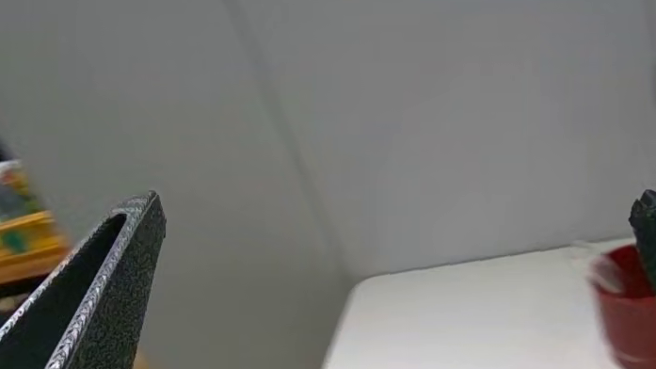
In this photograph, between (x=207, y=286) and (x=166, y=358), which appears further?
(x=166, y=358)

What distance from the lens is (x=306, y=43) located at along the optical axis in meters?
0.685

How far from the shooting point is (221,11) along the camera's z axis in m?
0.694

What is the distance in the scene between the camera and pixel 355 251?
804mm

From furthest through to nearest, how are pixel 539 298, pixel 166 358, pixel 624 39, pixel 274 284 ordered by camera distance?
pixel 166 358, pixel 274 284, pixel 539 298, pixel 624 39

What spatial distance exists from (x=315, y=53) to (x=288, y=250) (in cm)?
28.2

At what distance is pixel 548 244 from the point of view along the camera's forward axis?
717 mm

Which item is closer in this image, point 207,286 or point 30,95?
point 30,95

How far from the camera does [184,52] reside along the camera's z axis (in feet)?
2.401

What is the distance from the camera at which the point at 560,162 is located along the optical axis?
66.5 cm

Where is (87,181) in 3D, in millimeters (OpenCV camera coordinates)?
(-341, -3, 878)

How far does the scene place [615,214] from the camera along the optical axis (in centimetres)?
67.4

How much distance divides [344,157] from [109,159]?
1.100 ft

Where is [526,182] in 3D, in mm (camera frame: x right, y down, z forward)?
(228, -2, 688)

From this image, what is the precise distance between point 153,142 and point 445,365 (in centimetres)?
46.8

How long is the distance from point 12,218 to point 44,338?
182.7cm

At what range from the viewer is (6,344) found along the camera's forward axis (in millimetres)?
83

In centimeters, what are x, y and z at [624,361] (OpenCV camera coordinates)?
(25.8, 15.4, 50.5)

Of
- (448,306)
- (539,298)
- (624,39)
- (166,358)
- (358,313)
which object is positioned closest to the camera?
(624,39)

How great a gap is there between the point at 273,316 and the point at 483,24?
51.6cm

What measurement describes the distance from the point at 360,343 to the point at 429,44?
13.42 inches

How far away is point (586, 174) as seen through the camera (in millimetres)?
663

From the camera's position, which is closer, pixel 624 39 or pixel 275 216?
pixel 624 39
